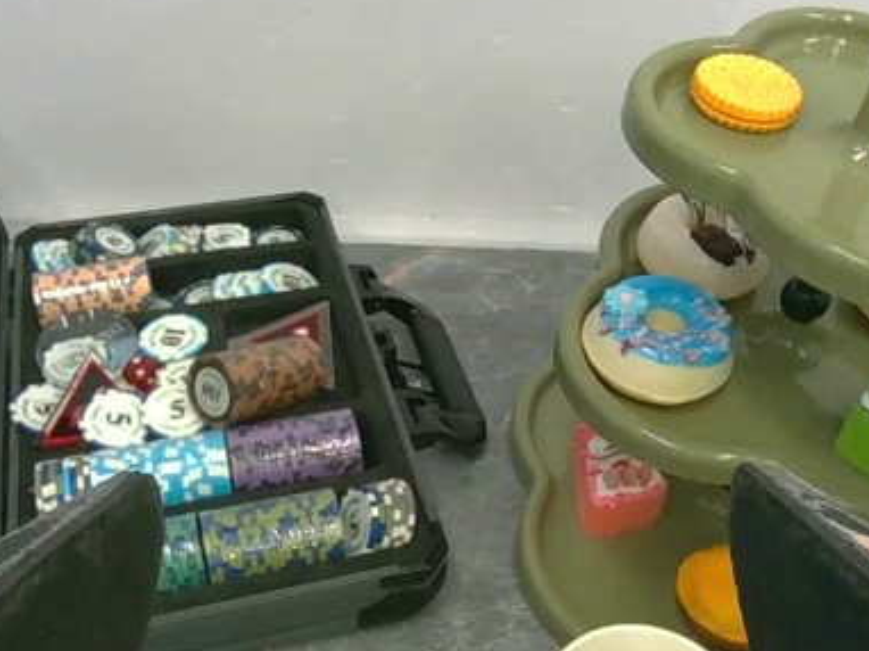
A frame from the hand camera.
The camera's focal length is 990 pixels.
**Question:** Is the blue donut under 0.03 m across? Return a boolean.
**Answer:** false

**Question:** Does the blue donut have to move left or right to be centred horizontally in the picture?
**Answer:** left

